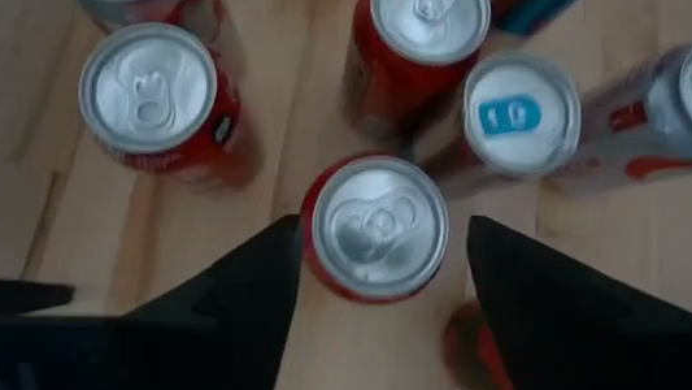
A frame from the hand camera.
Query: If the canned beverage at (374, 212) is nudged a bit to the right in the camera view, does the horizontal gap between it and the silver-topped can at (504, 141) shrink?
Result: yes
Query: Would a small pan to the left move the silver-topped can at (504, 141) closer to the edge of the picture?
Result: yes
